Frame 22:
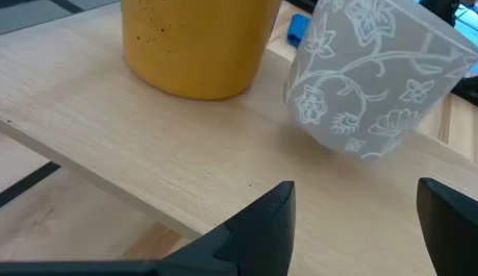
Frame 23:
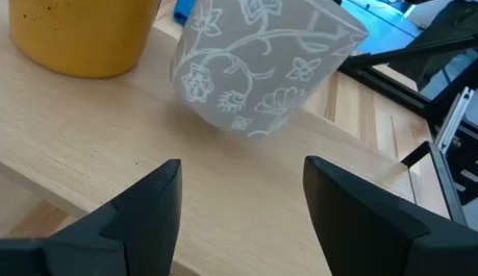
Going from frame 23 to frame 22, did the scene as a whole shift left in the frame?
No

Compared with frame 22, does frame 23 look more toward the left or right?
Right

